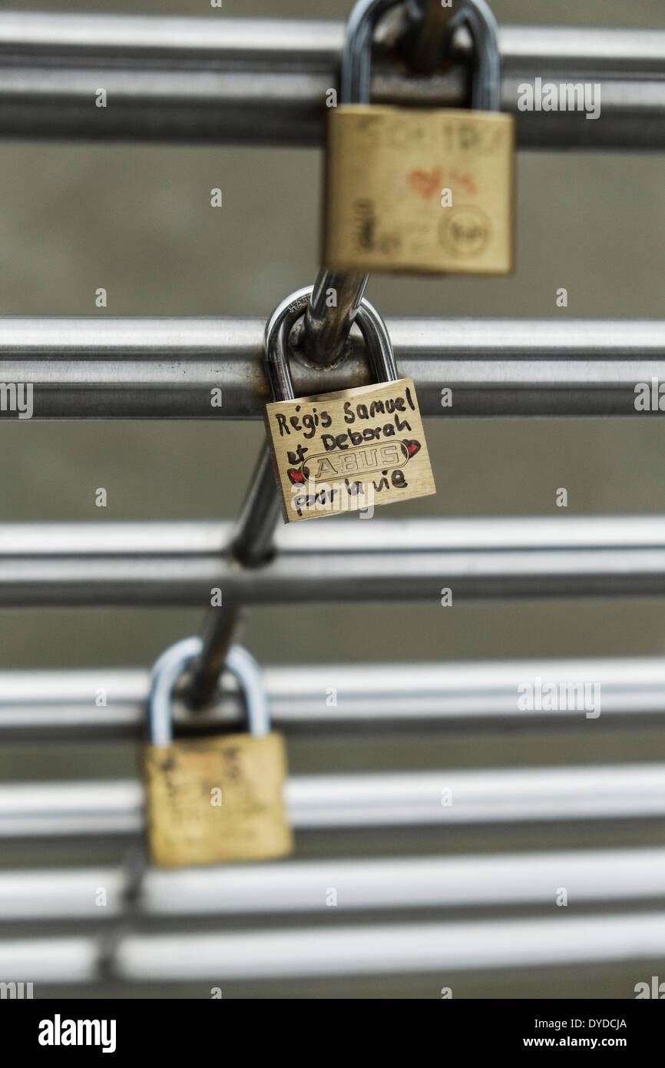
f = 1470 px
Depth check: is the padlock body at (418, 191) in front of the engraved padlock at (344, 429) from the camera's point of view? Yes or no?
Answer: yes
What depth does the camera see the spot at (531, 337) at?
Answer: 47.9 cm
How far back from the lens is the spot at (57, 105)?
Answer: 39.8 cm
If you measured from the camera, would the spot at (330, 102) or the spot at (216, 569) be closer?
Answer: the spot at (330, 102)
